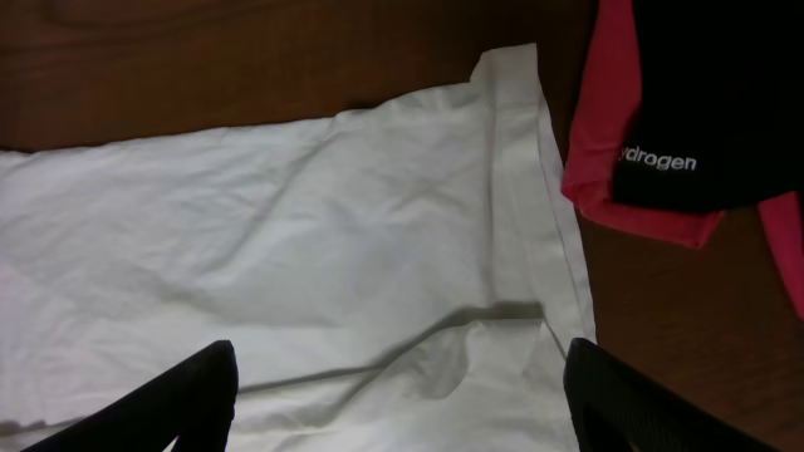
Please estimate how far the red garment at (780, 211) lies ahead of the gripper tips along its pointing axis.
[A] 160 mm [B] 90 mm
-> A
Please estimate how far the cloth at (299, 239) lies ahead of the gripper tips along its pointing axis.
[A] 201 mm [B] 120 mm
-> A
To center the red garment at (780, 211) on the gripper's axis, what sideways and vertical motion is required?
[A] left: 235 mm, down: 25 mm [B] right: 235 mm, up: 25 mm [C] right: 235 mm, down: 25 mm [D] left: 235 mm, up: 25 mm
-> C
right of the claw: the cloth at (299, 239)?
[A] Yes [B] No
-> B
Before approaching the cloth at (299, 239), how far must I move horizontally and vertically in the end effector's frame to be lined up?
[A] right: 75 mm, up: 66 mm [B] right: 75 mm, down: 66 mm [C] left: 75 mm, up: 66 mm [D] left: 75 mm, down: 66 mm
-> D
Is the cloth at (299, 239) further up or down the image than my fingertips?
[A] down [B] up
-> B
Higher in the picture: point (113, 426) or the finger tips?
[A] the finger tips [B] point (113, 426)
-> A
